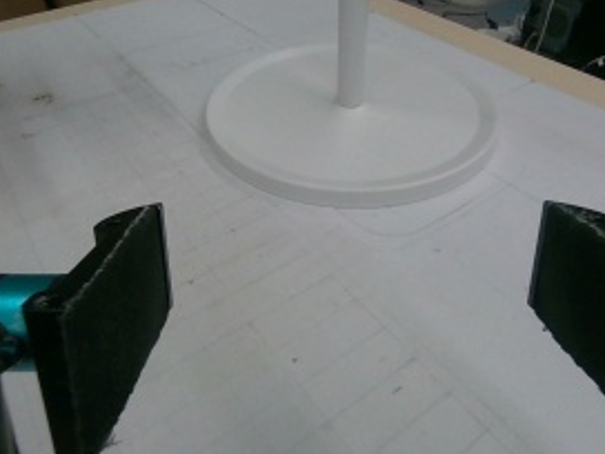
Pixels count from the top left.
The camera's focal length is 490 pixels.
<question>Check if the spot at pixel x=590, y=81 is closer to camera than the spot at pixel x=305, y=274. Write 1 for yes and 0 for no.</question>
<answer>0</answer>
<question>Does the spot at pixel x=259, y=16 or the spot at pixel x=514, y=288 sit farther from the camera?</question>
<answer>The spot at pixel x=259, y=16</answer>
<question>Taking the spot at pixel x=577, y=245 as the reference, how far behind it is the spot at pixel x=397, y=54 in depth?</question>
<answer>Roughly 321 mm</answer>
